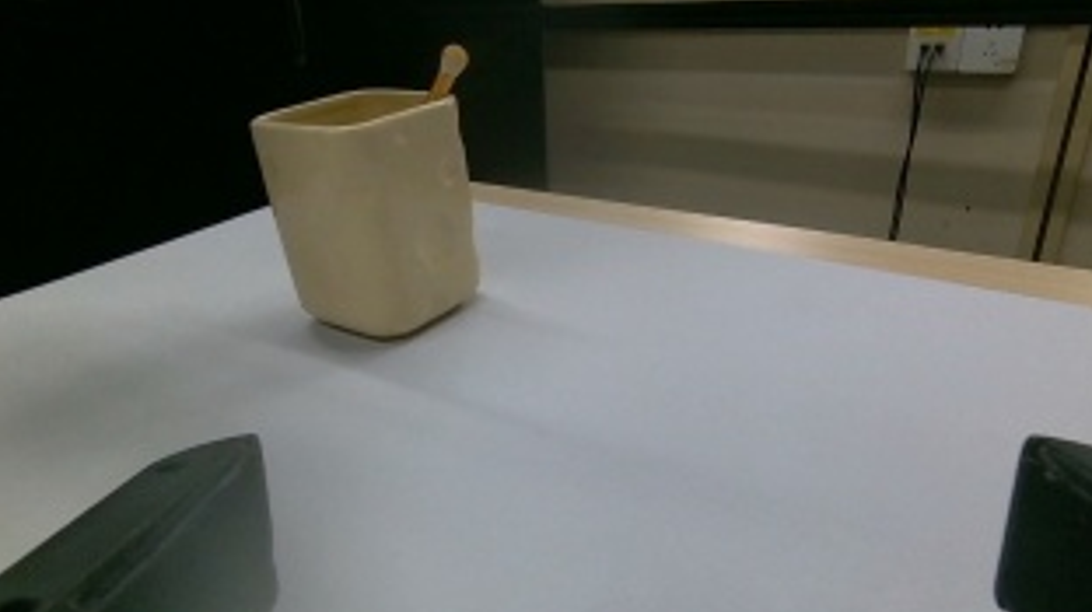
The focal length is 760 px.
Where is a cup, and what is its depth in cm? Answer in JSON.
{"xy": [362, 166], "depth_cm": 34.7}
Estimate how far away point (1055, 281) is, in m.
0.440
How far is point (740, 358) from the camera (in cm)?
35.2
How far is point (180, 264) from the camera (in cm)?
53.9
